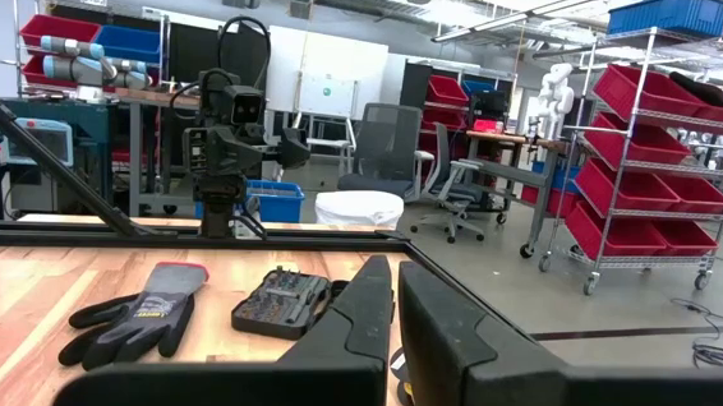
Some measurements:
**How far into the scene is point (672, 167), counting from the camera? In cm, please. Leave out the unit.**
290

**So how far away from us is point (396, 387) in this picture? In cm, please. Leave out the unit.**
41

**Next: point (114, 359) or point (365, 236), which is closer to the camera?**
point (114, 359)

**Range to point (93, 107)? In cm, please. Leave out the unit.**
214

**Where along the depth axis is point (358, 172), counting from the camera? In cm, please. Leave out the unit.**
335

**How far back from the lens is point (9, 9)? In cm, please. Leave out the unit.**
360

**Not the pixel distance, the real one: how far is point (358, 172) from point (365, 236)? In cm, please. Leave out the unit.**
251

